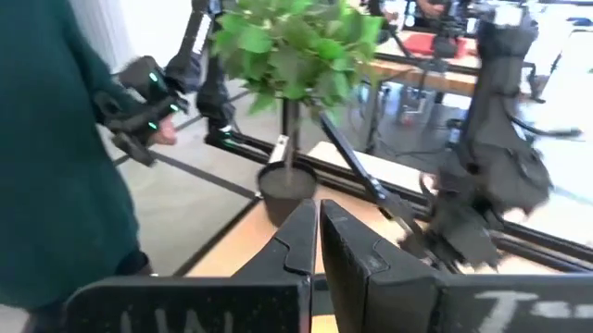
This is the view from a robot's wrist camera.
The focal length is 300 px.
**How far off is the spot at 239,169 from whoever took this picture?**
2.6 meters.

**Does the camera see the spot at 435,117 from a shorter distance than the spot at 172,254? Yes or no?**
No.

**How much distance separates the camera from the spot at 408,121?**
2.9 meters.

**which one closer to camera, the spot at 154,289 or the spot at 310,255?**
The spot at 154,289.

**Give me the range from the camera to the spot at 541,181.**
0.3 meters.

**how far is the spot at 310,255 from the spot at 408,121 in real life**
3.1 meters.

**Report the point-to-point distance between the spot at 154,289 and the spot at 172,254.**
2.0 meters.

